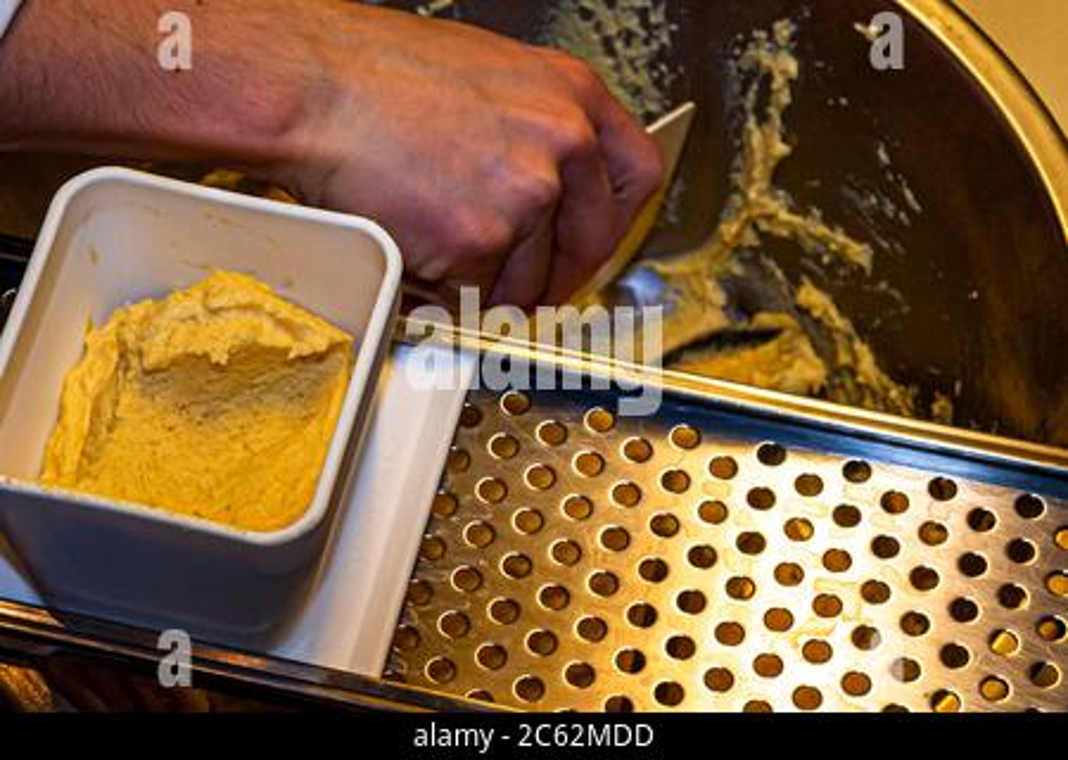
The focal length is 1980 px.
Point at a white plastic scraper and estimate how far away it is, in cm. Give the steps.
Pixel: (653, 205)
Edges: (580, 302), (691, 103)
Size in pixels = √((691 − 580)² + (302 − 103)²) = 228 px
Physical size ≈ 8.8 cm
Depth = focal length × physical size / size in pixels = 1980 × 8.8 / 228 = 76.4 cm
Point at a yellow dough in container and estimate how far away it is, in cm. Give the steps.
Pixel: (205, 404)
Edges: (48, 442), (350, 371)
Size in pixels = √((350 − 48)² + (442 − 371)²) = 310 px
Physical size ≈ 8.6 cm
Depth = focal length × physical size / size in pixels = 1980 × 8.6 / 310 = 54.9 cm
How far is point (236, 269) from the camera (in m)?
0.565
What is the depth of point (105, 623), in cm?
56.8
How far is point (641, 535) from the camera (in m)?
0.598
